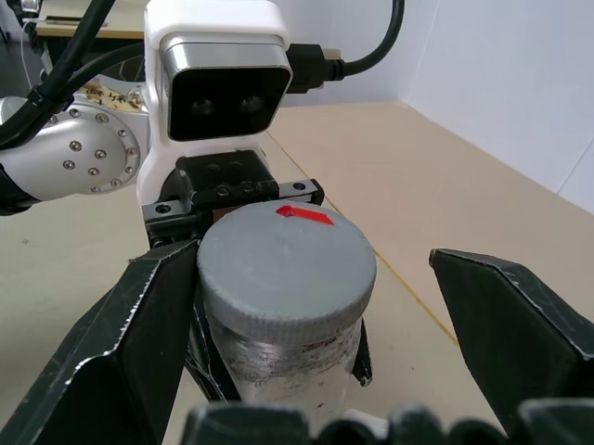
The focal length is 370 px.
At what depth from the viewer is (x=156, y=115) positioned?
13.5 centimetres

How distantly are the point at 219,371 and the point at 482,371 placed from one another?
7.2 centimetres

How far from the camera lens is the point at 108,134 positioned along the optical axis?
0.659 ft

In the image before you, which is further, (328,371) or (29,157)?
(29,157)

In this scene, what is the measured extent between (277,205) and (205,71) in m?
0.05

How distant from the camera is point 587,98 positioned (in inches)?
20.40

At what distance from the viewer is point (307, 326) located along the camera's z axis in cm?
8.3

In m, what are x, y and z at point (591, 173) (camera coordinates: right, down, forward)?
(0.439, -0.072, 0.529)

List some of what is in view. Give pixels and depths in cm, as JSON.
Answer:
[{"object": "lid", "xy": [283, 263], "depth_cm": 9.6}]

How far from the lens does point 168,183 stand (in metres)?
0.16

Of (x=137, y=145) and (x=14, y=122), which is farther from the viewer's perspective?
(x=137, y=145)

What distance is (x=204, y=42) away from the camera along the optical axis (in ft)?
0.36

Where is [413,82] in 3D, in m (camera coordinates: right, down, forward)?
(0.261, -0.305, 0.785)

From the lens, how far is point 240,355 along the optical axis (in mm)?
94

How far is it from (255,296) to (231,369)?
0.03 m

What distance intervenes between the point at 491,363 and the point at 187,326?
6.7 centimetres

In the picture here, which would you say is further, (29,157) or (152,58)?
(29,157)

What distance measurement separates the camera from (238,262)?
9.5cm
